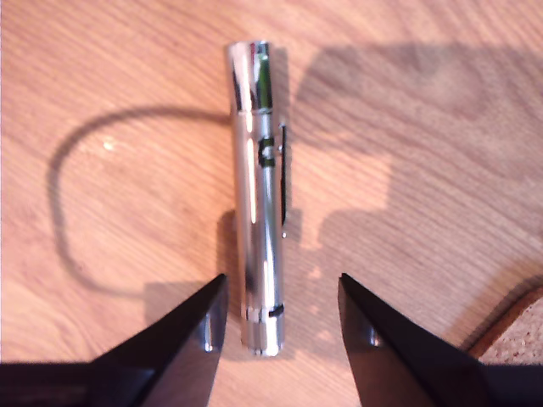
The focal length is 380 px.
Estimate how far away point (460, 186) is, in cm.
15.2
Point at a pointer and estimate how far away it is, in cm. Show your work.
Pixel: (259, 230)
Edges: (252, 42), (270, 355)
Size in pixels = sqrt((270 - 252)^2 + (355 - 42)^2) = 314 px
True size ≈ 10.9 cm
Depth = focal length * true size / size in pixels = 380 * 10.9 / 314 = 13.2 cm
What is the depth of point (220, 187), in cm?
14.6
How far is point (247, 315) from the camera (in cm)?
14.2
